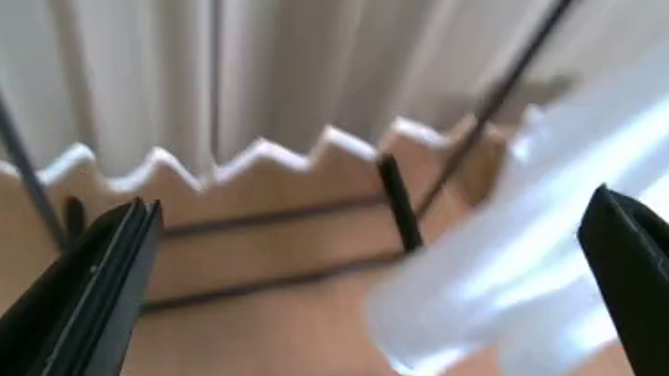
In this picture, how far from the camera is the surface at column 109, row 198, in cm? 134.6 centimetres
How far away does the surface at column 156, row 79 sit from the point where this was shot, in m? 1.178 metres
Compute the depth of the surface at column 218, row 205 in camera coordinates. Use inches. 55.4 inches
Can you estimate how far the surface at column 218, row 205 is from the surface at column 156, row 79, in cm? 35.3 centimetres
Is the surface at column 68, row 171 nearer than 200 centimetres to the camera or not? yes
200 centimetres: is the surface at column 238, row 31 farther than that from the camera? no
